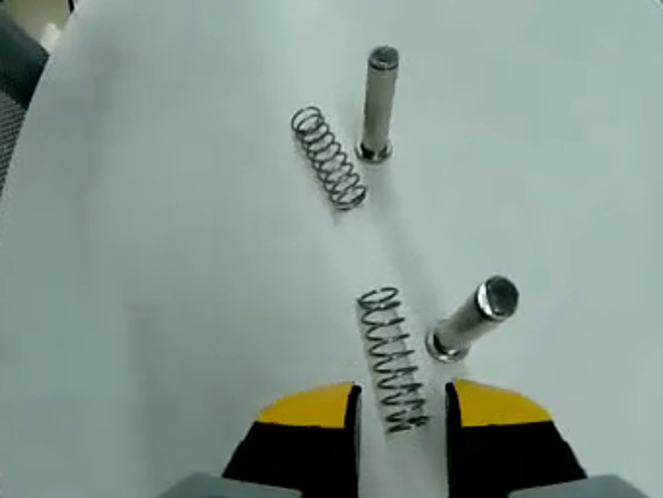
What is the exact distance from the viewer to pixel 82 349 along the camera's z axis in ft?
0.49

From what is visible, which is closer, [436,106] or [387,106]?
[387,106]

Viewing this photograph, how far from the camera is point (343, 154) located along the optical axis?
182 mm

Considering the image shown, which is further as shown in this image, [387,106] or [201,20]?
[201,20]

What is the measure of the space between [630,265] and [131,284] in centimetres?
22.6

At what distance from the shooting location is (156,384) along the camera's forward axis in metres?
0.14

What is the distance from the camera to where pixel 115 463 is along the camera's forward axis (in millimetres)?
131

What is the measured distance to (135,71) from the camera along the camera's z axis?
21.9 cm

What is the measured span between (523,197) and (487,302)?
0.10m

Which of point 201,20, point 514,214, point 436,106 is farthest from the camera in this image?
point 201,20

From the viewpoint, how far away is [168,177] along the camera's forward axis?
18.4 centimetres

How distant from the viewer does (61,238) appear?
0.17 metres

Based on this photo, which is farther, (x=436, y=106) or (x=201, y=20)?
(x=201, y=20)

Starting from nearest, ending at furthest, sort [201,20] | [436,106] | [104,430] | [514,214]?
[104,430], [514,214], [436,106], [201,20]

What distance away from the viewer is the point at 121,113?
0.20m

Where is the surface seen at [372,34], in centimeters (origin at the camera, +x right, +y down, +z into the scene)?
(2.2, -13.1, 22.5)

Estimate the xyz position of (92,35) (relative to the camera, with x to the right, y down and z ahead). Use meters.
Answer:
(-0.190, -0.147, 0.241)

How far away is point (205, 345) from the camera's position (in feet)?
0.50

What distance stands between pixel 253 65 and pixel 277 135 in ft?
0.19

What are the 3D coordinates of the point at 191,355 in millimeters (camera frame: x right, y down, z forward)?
(-55, 42, 150)

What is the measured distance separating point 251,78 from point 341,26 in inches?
2.74

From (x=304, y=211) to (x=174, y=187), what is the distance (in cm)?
6.4

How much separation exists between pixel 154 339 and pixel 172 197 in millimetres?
65
